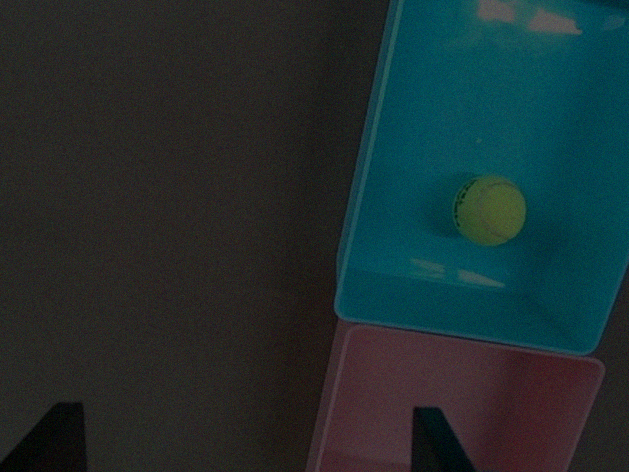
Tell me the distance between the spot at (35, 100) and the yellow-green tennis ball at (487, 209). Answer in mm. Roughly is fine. It comes to 428 millimeters.
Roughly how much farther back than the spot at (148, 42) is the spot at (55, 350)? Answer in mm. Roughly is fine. The spot at (55, 350) is 90 millimeters farther back.
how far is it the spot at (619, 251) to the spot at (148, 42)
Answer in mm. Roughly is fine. 456 millimeters
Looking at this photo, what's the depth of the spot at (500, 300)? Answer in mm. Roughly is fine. 577 millimeters.
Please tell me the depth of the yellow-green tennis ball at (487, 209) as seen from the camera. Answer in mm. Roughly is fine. Somewhere near 504 millimeters.
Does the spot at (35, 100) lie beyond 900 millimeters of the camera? Nope.
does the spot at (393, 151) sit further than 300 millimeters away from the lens Yep.
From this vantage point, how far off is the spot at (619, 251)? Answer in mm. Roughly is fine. Around 493 millimeters.
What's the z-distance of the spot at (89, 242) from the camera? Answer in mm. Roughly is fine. Roughly 549 millimeters from the viewpoint.
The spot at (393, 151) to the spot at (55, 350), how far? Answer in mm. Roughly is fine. approx 409 millimeters
